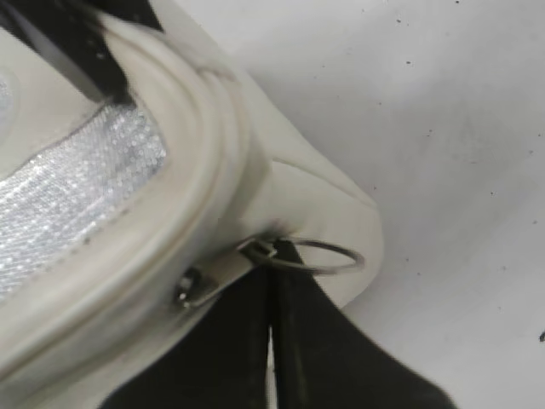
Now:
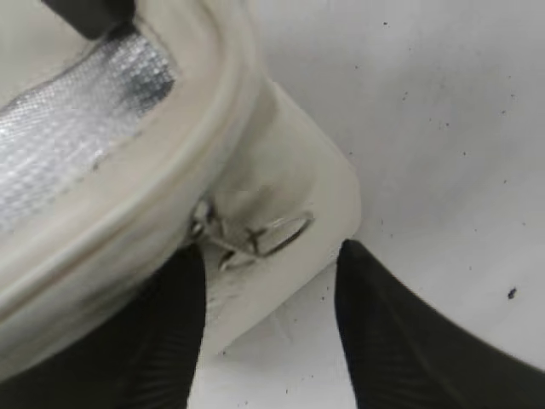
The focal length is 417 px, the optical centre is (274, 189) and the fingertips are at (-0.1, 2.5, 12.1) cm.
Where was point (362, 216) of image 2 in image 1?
[385, 253]
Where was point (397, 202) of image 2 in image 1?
[422, 239]
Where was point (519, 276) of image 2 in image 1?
out of view
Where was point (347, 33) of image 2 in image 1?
[370, 72]
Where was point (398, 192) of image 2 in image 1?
[423, 228]
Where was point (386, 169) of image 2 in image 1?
[410, 205]
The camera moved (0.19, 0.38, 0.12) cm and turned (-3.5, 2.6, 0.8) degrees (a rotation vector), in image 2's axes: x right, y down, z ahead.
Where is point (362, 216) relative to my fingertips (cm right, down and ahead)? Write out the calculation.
Match in image 1: (385, 253)
Lens distortion: small
Without the rotation = (385, 253) rotated by (3.5, -2.6, -0.8) degrees = (365, 225)
Disparity in y = 225 - 216 = 9 px, too small to triangulate
Estimated depth: about 16.9 cm
Right of the camera = (x - centre x) * depth / focal length = (362 - 274) * 16.9 / 417 = 3.6 cm
Down from the camera = (y - centre y) * depth / focal length = (216 - 189) * 16.9 / 417 = 1.1 cm
Offset = (right, down, depth) - fingertips = (3.6, 1.1, 16.9) - (-0.1, 2.5, 12.1) = (3.7, -1.4, 4.8) cm
Between the fingers? no
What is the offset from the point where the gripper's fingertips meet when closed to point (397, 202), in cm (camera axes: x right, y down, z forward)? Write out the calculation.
Match in image 1: (422, 239)
Lens distortion: small
Without the rotation = (422, 239) rotated by (3.5, -2.6, -0.8) degrees = (401, 211)
Disparity in y = 211 - 202 = 9 px, too small to triangulate
Estimated depth: about 16.5 cm
Right of the camera = (x - centre x) * depth / focal length = (397 - 274) * 16.5 / 417 = 4.9 cm
Down from the camera = (y - centre y) * depth / focal length = (202 - 189) * 16.5 / 417 = 0.5 cm
Offset = (right, down, depth) - fingertips = (4.9, 0.5, 16.5) - (-0.1, 2.5, 12.1) = (5.0, -2.0, 4.4) cm
Between the fingers? no
